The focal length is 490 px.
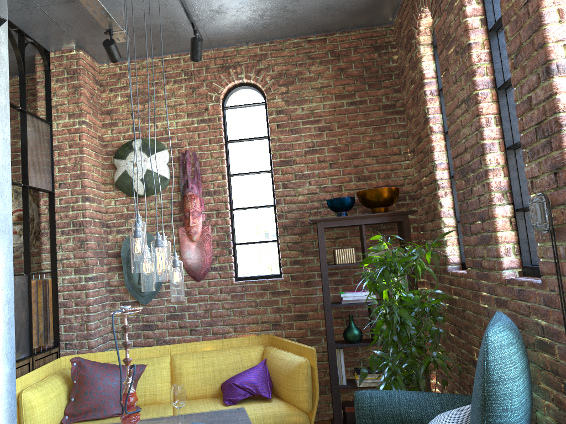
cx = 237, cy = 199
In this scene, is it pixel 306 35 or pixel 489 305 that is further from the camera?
pixel 306 35

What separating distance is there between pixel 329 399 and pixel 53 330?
2312 millimetres

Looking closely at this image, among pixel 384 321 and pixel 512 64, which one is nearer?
pixel 512 64

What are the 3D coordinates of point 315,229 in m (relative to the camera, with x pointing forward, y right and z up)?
(4.11, 0.67, -0.26)

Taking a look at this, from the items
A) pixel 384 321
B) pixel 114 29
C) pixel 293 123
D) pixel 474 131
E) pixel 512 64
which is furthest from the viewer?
pixel 293 123

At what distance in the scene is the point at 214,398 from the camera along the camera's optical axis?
3.71m

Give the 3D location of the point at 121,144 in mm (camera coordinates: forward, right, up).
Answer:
(4436, -1052, 497)

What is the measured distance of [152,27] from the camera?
3952 mm

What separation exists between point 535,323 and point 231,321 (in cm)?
250

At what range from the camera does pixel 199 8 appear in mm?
3699

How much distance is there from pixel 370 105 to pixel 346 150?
45cm

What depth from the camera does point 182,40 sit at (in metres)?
4.22

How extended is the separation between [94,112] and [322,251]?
2.34m

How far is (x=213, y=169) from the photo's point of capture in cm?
429

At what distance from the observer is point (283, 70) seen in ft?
14.1

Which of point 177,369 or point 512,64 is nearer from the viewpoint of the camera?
point 512,64

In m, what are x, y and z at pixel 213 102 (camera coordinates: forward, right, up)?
(4.36, -0.21, 0.86)

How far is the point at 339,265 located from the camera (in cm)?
373

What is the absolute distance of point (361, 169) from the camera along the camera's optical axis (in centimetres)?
411

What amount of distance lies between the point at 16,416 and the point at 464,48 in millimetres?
3309

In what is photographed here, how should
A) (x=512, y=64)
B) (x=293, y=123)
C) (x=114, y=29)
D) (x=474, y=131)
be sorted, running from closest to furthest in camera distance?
(x=512, y=64) < (x=474, y=131) < (x=114, y=29) < (x=293, y=123)

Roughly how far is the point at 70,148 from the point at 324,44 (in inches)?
93.2

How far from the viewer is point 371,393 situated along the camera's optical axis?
8.29ft
